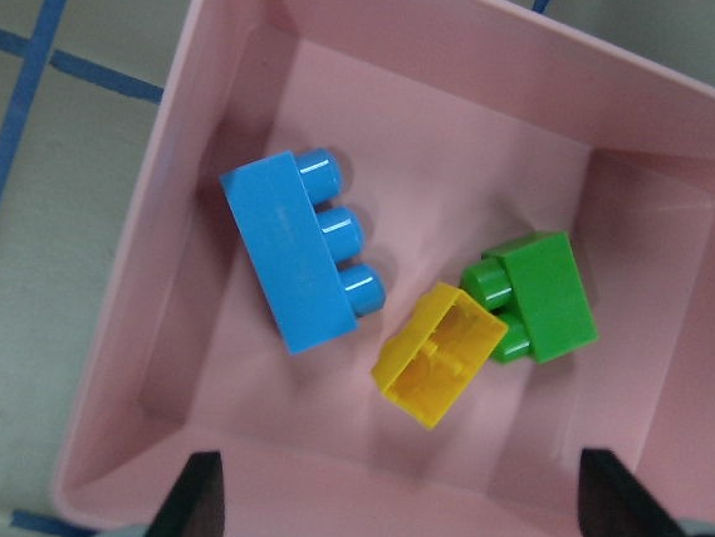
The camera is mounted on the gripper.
Q1. you're the gripper. is the yellow block at pixel [426, 365] less than 3 inches from your fingertips?
A1. No

